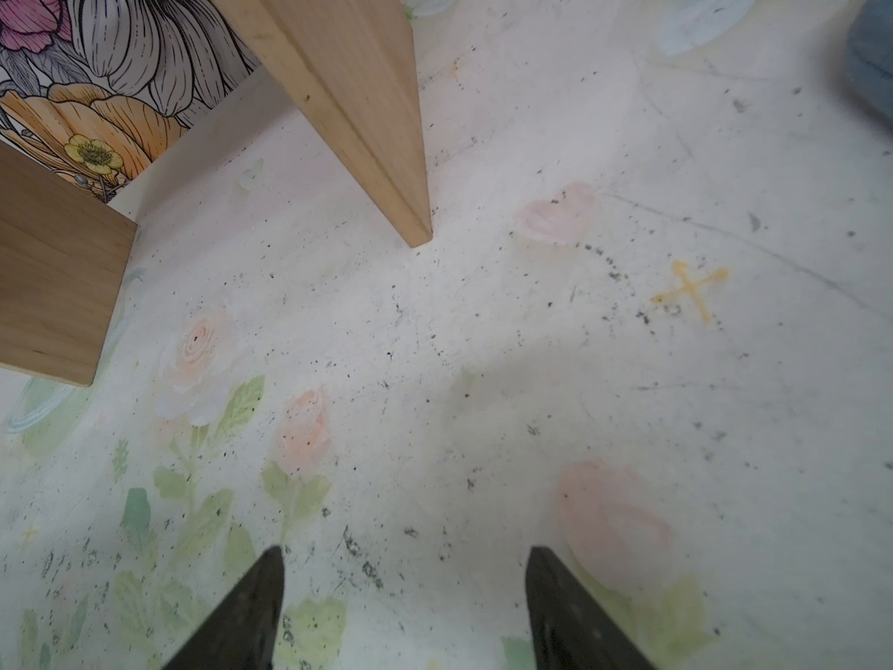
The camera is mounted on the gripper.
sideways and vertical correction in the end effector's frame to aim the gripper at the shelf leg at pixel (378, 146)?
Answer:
It's 1.0 centimeters to the left and 9.0 centimeters up.
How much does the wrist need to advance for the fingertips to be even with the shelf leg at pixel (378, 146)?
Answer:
Around 13.8 centimeters to go.
